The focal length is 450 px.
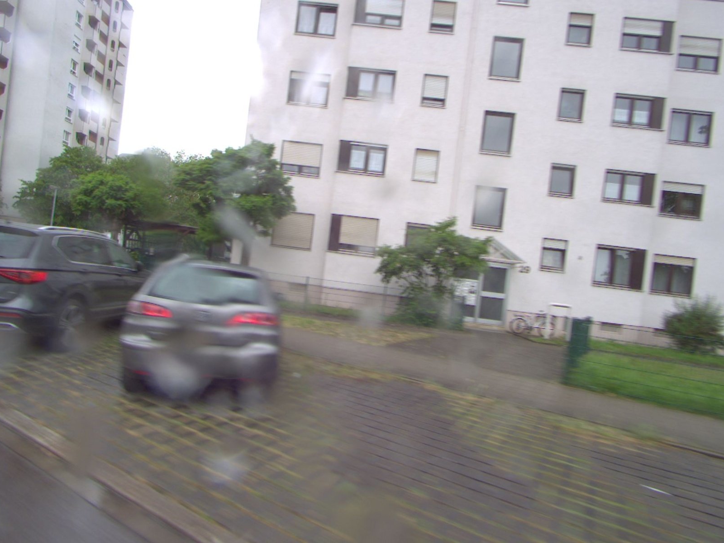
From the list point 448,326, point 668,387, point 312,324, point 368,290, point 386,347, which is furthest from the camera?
point 368,290

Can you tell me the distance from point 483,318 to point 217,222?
33.5 ft

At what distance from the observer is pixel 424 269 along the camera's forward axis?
1631cm

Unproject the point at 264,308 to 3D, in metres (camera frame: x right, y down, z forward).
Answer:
(-1.01, 0.37, 4.57)

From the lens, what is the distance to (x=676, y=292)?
18471mm

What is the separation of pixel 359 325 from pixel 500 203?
994 centimetres

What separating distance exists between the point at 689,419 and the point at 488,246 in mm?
8196

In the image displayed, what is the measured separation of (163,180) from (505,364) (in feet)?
125

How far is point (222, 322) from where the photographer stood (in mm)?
4390

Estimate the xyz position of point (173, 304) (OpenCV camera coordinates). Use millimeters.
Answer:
(-1854, 311, 4297)

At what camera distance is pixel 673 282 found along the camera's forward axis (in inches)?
709

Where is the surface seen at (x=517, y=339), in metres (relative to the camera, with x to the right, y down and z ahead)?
(5.00, 2.12, 14.59)

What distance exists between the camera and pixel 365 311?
1706 cm

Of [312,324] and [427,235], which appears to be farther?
[427,235]

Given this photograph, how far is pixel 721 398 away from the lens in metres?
7.21

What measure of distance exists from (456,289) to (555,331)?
3694 millimetres

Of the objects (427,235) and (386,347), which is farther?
(427,235)

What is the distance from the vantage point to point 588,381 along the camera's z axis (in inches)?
307

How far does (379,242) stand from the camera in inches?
677

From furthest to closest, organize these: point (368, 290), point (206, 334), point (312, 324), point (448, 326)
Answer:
1. point (368, 290)
2. point (448, 326)
3. point (312, 324)
4. point (206, 334)

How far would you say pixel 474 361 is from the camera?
8.92m

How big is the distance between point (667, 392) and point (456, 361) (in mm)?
3390

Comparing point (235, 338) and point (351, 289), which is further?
point (351, 289)
